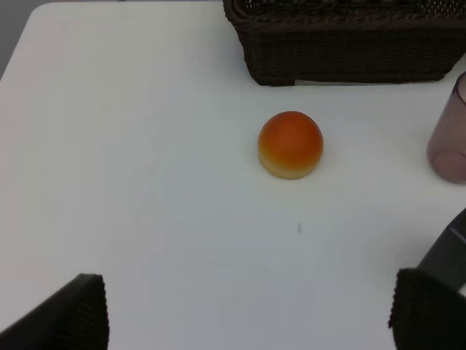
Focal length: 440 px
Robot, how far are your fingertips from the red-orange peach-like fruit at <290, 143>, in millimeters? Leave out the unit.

310

